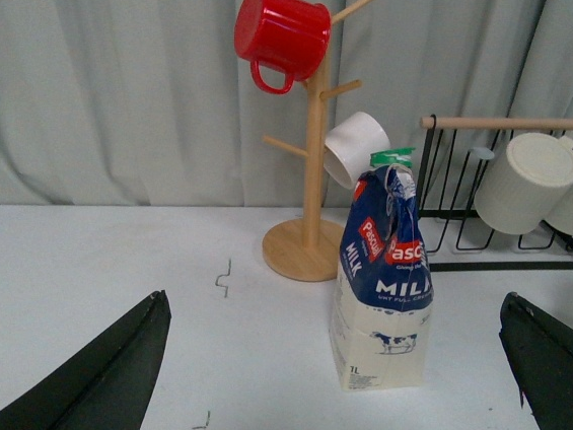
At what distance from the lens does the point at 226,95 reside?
0.52 metres

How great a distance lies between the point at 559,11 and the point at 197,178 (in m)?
0.50

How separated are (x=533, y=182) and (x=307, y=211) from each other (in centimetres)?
24.7

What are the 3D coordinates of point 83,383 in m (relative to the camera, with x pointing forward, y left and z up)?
(0.069, 0.034, -0.029)

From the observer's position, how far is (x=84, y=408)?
0.07 meters

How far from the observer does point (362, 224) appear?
0.34m

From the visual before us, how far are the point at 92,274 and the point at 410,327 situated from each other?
1.263ft

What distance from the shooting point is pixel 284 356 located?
1.314 feet

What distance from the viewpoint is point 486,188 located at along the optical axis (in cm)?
47.0

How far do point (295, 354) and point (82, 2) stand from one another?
46.0 centimetres

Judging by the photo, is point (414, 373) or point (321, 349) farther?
point (321, 349)

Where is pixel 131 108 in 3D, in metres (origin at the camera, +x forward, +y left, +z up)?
(0.514, 0.197, 0.136)

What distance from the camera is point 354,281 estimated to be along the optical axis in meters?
0.32

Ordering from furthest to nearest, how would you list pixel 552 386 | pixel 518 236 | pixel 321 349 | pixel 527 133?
pixel 518 236, pixel 527 133, pixel 321 349, pixel 552 386

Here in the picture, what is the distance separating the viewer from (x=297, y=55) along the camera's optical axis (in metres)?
0.37

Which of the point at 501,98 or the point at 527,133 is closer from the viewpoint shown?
the point at 527,133

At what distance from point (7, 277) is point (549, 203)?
636 millimetres

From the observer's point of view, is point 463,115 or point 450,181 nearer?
point 463,115

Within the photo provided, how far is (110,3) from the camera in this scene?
1.456ft

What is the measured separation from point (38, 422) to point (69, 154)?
1.924ft

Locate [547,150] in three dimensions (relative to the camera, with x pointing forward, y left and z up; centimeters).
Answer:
(42.7, -28.0, 6.9)

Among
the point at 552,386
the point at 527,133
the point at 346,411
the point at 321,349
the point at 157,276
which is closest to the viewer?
the point at 552,386

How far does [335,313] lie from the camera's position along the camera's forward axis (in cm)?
37.1
